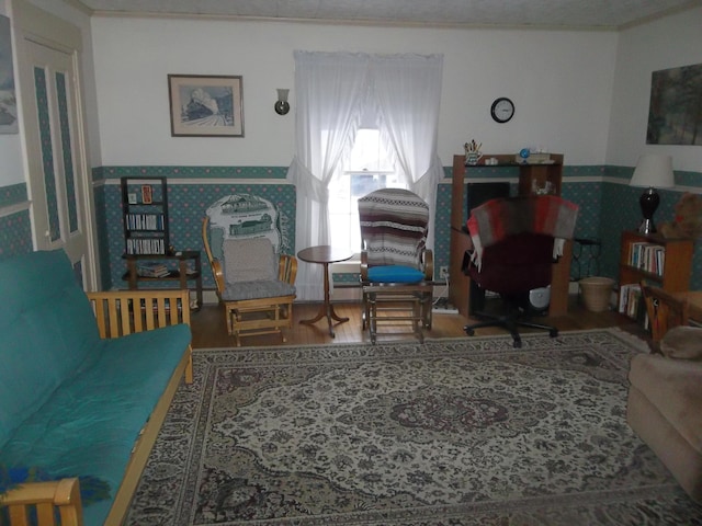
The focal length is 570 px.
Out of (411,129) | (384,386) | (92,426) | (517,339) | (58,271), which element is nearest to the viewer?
(92,426)

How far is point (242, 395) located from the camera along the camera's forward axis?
146 inches

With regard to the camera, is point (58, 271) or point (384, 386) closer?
point (58, 271)

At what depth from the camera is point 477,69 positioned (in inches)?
219

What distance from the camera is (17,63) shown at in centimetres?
353

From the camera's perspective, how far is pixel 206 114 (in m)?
5.34

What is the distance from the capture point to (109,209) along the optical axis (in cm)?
540

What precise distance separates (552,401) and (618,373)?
754 mm

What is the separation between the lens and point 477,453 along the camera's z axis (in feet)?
10.0

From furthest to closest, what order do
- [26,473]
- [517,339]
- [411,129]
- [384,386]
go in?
[411,129]
[517,339]
[384,386]
[26,473]

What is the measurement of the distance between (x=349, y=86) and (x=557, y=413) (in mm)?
3422

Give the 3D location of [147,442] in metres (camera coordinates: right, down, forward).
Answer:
(-0.93, 0.82, 2.62)

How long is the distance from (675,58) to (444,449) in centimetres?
394

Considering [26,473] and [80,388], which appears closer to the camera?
[26,473]

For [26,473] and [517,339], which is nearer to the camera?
[26,473]

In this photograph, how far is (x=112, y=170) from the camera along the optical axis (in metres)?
5.36

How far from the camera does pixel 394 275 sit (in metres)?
4.74

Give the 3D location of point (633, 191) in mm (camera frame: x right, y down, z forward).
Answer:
(2676, -681, 5438)

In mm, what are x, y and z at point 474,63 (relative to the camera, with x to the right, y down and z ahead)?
(1192, -1934, 5543)

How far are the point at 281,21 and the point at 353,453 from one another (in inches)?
155

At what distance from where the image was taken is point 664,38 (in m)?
4.97

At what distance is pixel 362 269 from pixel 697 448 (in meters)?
2.77

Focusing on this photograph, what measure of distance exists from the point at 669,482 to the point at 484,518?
1.00 m
